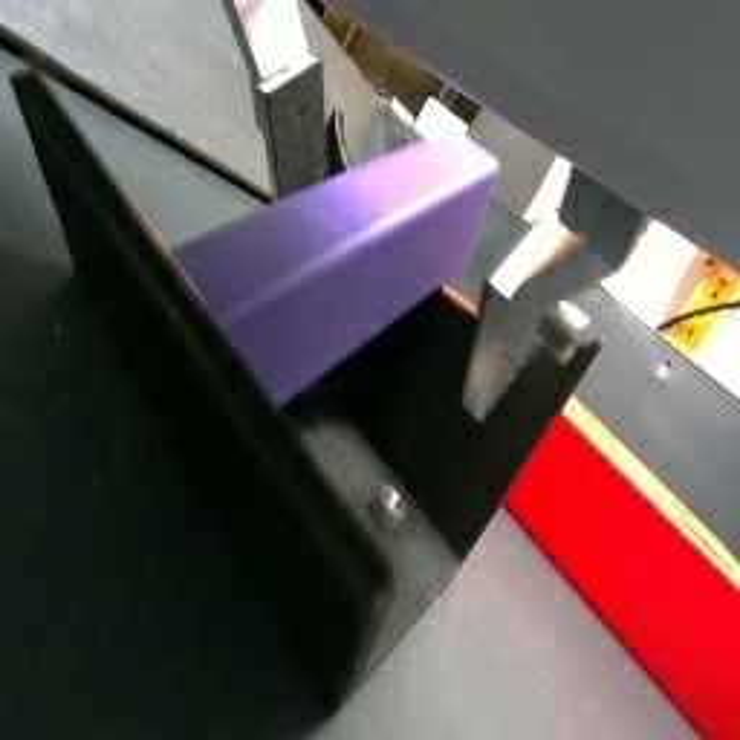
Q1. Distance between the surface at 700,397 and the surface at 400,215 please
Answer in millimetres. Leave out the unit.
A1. 508

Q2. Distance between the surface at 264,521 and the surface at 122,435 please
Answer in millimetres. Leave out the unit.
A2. 50

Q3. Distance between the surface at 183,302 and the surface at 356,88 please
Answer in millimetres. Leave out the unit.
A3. 588

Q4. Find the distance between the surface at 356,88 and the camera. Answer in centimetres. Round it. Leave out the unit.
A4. 60

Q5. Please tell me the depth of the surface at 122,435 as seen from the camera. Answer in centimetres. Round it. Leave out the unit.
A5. 10

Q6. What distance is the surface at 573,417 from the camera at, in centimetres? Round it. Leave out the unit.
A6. 24

